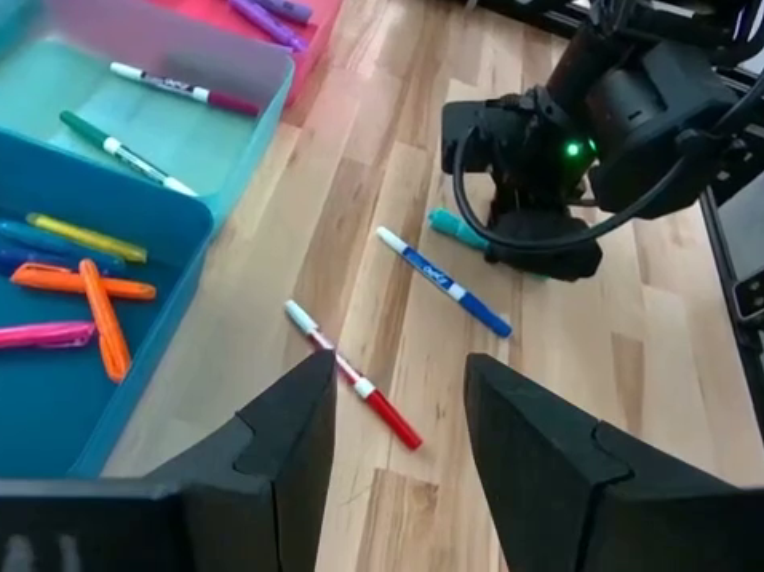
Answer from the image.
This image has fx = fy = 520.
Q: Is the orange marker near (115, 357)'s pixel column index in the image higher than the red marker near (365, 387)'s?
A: no
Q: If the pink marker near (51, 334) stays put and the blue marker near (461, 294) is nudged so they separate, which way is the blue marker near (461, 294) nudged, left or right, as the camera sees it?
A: right
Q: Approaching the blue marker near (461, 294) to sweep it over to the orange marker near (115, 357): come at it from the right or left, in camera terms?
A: right
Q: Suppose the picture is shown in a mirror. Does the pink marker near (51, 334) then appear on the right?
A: yes
